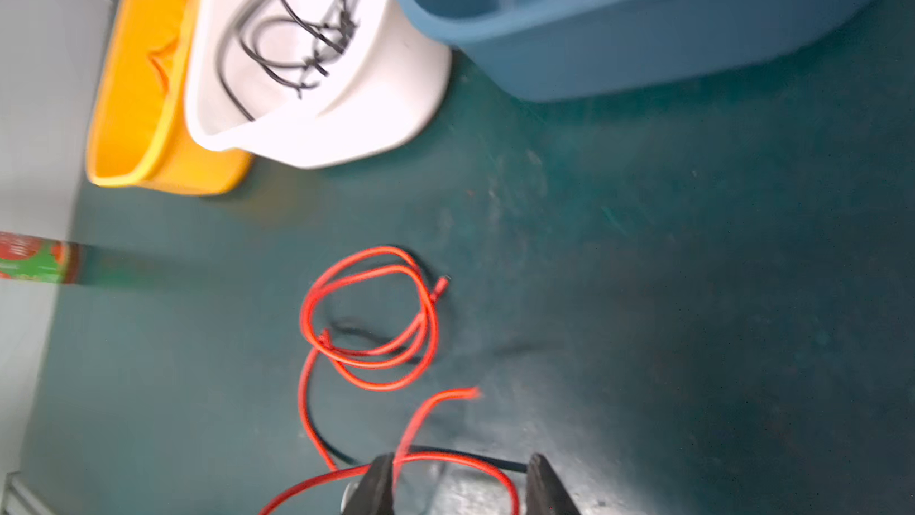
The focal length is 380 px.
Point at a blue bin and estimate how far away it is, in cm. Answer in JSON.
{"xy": [575, 16], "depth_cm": 10.2}
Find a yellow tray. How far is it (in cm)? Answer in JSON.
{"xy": [133, 118], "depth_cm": 34.9}
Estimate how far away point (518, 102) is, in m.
0.18
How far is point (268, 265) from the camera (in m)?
0.27
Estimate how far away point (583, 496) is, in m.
0.14
